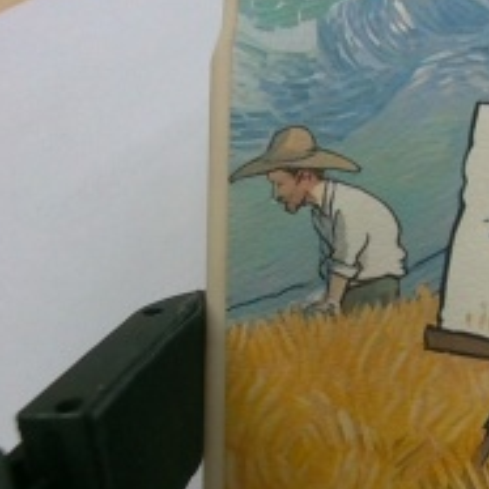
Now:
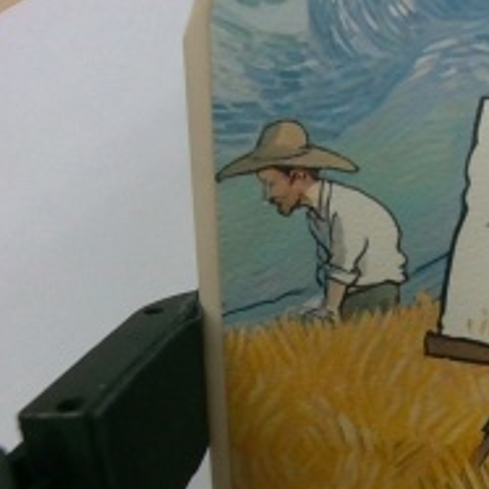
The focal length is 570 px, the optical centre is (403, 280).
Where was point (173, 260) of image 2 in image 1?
hidden
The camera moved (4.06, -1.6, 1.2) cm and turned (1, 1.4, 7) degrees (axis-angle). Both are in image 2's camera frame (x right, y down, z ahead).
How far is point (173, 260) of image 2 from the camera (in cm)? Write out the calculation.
Same point in image 1: hidden, so can't triangulate
Estimated depth: about 21.3 cm
